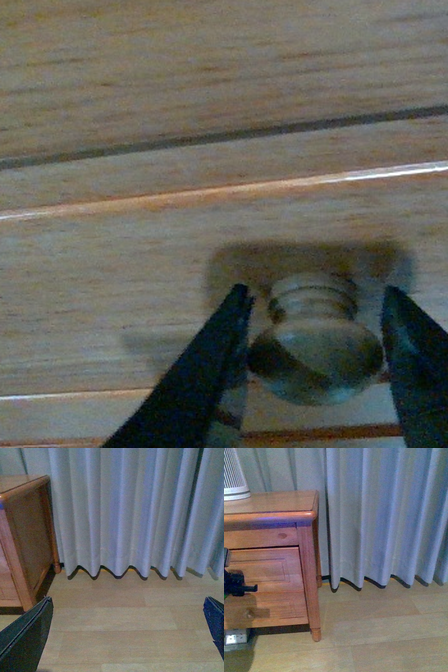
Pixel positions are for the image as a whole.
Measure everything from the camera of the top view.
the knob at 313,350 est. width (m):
0.022
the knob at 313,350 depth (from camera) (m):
0.088
